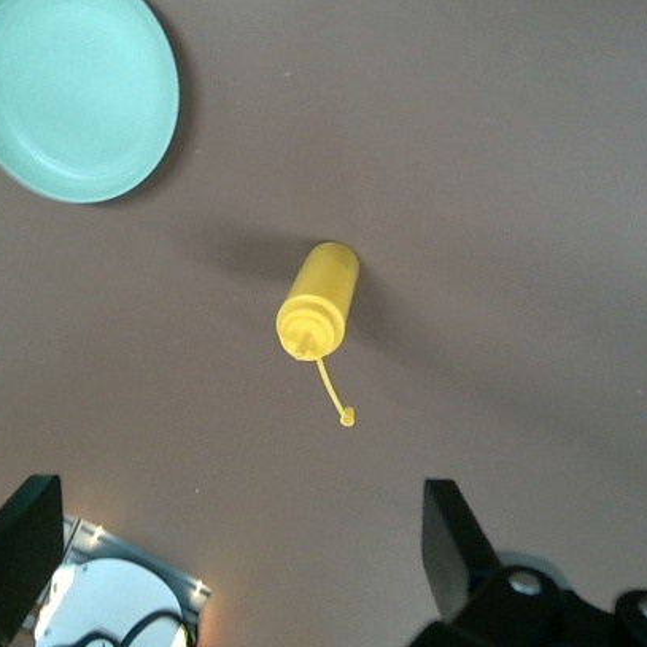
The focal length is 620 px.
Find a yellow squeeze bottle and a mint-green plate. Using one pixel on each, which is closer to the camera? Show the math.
Yellow squeeze bottle: at (313, 309), depth ~ 41.5 cm
Mint-green plate: at (67, 62), depth ~ 52.8 cm
Depths: 41.5 < 52.8
Answer: yellow squeeze bottle
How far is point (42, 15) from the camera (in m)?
0.52
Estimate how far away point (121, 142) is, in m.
0.54
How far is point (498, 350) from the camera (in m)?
0.55
